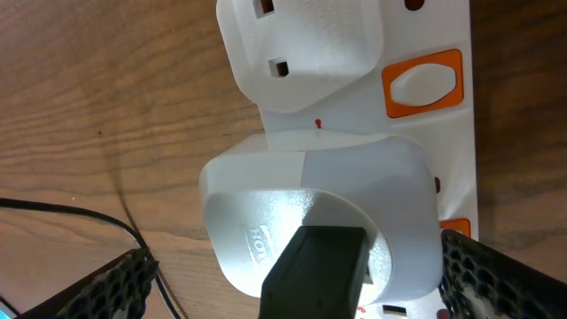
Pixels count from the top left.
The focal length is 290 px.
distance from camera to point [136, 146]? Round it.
The depth is 7 inches.
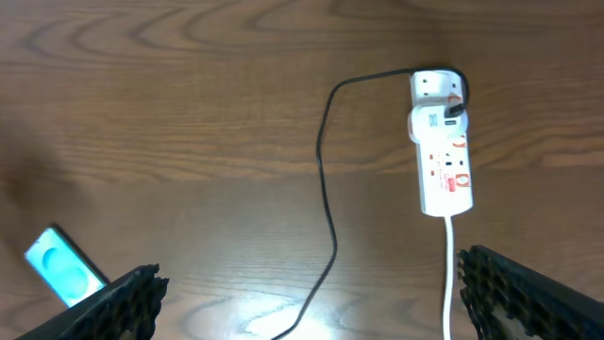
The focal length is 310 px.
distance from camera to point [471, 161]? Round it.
The depth is 17 inches.
